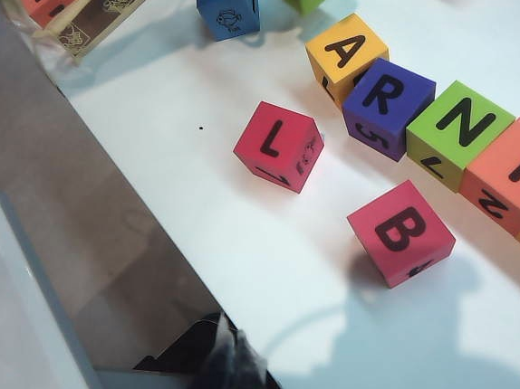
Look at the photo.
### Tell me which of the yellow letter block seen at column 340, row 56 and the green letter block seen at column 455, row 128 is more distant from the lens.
It's the yellow letter block.

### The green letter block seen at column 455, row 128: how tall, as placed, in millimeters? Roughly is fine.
Its top is 51 millimeters up.

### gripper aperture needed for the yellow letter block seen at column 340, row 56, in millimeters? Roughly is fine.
The yellow letter block seen at column 340, row 56: about 60 millimeters.

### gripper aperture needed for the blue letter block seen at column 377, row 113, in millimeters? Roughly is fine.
It's about 51 millimeters across.

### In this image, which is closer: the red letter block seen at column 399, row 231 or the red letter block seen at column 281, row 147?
The red letter block seen at column 399, row 231 is nearer.

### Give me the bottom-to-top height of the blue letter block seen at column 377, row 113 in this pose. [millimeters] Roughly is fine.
Its top is 51 millimeters up.

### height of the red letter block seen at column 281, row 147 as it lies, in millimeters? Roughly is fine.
It stands 51 millimeters high.

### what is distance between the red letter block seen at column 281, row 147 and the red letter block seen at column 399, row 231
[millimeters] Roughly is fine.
It's about 110 millimeters.

